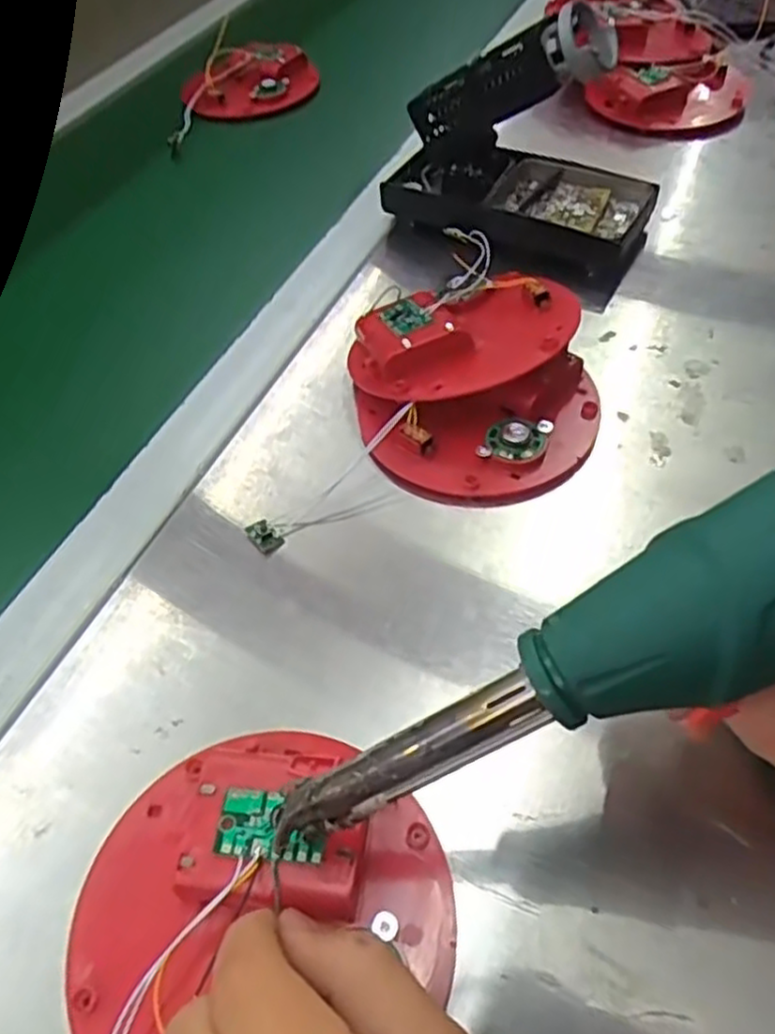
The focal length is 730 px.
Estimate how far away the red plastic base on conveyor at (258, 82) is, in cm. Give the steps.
Edge pixels: (180, 98), (318, 70)
Physical span ≈ 12.7 cm
Apparent span = √((318 − 180)² + (98 − 70)²) = 141 px
Depth = focal length × physical span ÷ apparent span = 730 × 12.7 ÷ 141 = 65.8 cm
